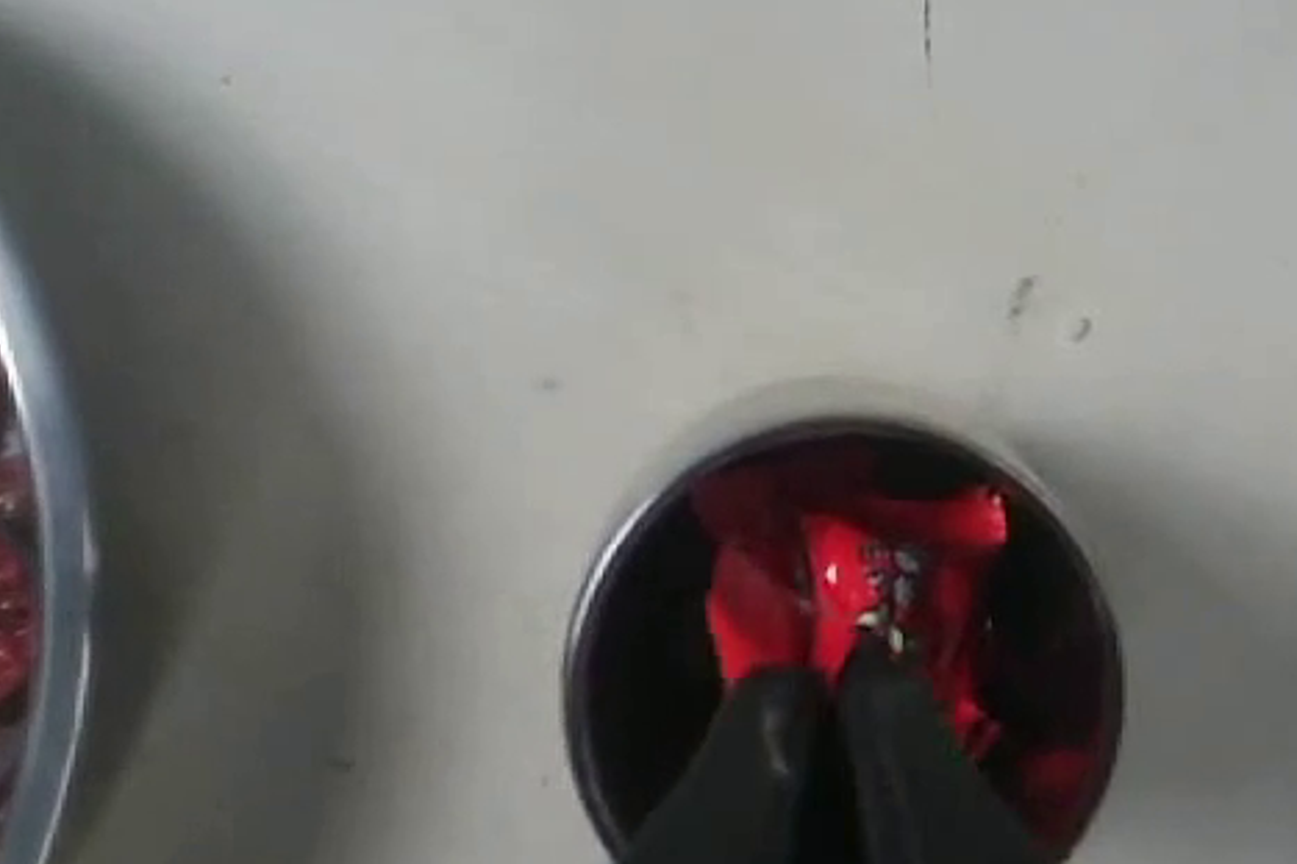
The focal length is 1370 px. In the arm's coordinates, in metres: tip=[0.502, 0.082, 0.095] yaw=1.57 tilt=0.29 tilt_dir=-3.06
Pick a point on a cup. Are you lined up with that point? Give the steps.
Cup: at (590, 623)
Going straight down, the gripper lands at: (842, 542)
Gap right in the image ≈ -0.029 m
Gap up in the image ≈ 0.002 m
Image right, in the arm's axes = (cos(yaw), sin(yaw)) = (cos(1.57), sin(1.57)) = (0.001, 1.000)
Image up, in the arm's axes = (-sin(yaw), cos(yaw)) = (-1.000, 0.001)
Move = gap right * image right + gap up * image up = -0.029 * (0.001, 1.000) + 0.002 * (-1.000, 0.001) = (-0.002, -0.029) m
Target = tip + move = (0.502, 0.082) + (-0.002, -0.029) = (0.500, 0.053) m
Length of the move = sqrt((-0.002)^2 + (-0.029)^2) = 0.029 m
Lined up (within 0.02 m)? 0.029 >= 0.02, so no
